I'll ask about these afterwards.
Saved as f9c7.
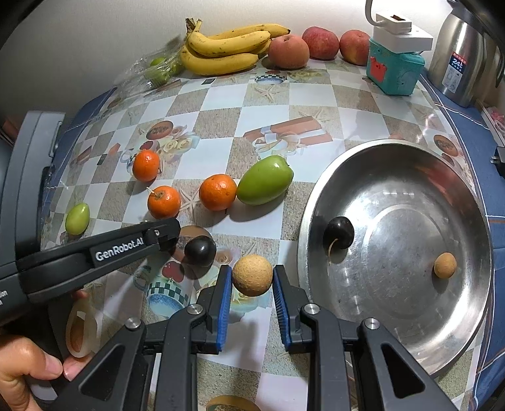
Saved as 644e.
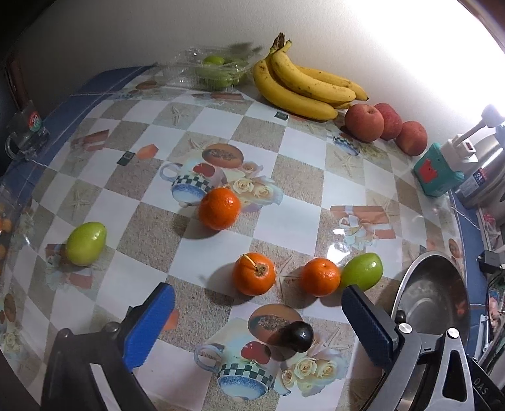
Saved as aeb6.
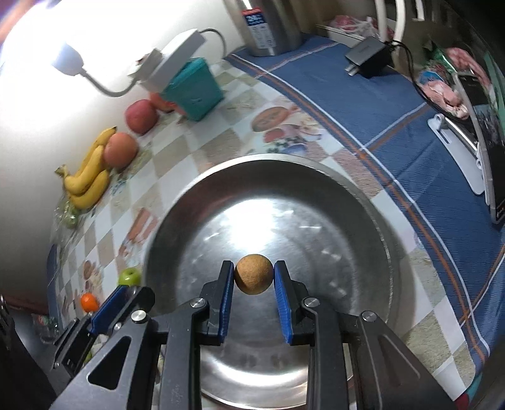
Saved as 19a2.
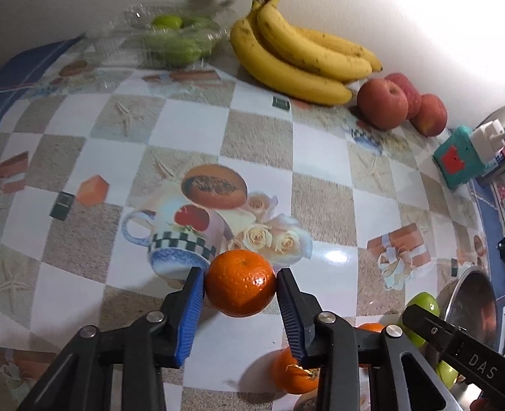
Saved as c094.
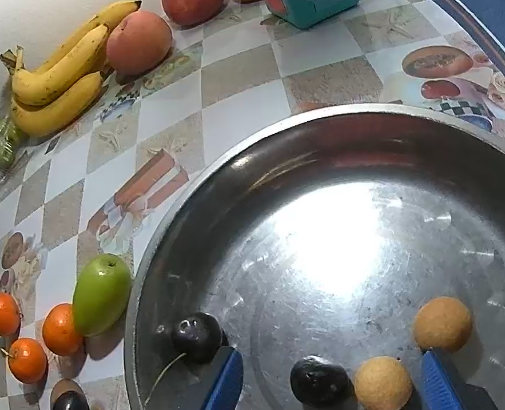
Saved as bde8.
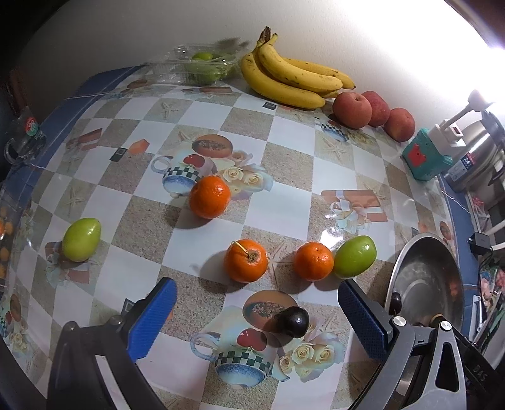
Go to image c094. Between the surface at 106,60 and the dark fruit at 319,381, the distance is 16.4 inches.
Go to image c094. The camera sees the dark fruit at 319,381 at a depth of 5.3 inches.
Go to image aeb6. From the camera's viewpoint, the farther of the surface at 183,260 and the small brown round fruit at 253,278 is the surface at 183,260.
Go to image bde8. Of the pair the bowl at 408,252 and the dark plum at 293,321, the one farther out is the bowl.
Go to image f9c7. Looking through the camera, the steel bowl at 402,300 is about 5.3 inches away.
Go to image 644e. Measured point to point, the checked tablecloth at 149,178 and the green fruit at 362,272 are 10.1 inches apart.
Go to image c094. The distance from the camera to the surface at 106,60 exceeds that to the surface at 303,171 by 7.1 inches.
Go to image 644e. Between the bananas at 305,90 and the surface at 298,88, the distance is 0.5 inches.
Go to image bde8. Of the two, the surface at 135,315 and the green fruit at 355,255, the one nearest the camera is the surface at 135,315.
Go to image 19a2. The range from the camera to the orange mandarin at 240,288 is 4.2 inches.
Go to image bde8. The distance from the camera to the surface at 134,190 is 7.6 inches.
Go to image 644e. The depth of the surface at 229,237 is 7.8 inches.
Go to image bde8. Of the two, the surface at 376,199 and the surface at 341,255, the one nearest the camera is the surface at 341,255.
